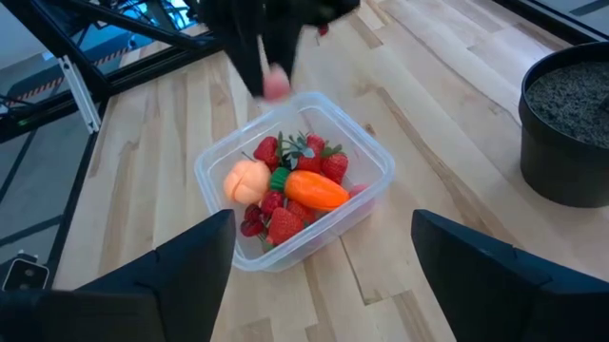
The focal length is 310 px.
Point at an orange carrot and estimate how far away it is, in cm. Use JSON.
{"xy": [314, 188], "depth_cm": 31.9}
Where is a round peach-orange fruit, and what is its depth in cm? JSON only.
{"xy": [245, 179], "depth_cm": 34.2}
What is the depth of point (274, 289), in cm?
30.2
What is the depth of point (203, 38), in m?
0.636
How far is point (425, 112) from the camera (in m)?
0.387
